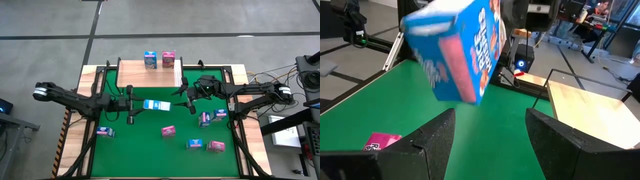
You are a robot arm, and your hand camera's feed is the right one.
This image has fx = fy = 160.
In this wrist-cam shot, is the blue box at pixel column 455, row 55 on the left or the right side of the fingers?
Left
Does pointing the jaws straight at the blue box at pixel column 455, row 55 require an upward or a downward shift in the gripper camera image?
Up
